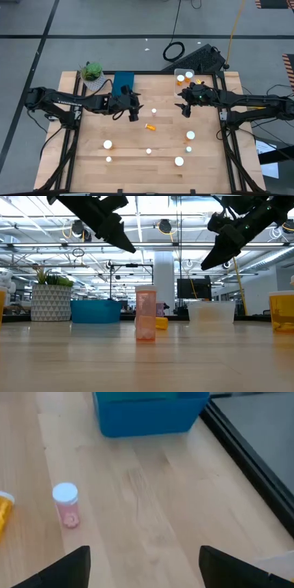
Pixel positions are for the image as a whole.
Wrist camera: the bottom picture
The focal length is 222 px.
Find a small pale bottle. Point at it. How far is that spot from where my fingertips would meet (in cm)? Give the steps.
Where the fingertips would meet: at (144, 553), depth ≈ 10.9 cm
Small pale bottle: at (66, 504), depth ≈ 23.1 cm
Forward = object depth − fingertip depth = 23.1 − 10.9 = 12.2 cm
Right of the fingertips ≈ -6.9 cm
Down from the fingertips ≈ -3.1 cm
Distance = √(forward² + right² + down²) = √(12.2² + (-6.9)² + (-3.1)²) = 14.4 cm
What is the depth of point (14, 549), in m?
0.26
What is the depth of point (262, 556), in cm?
28.0
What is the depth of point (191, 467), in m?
0.35
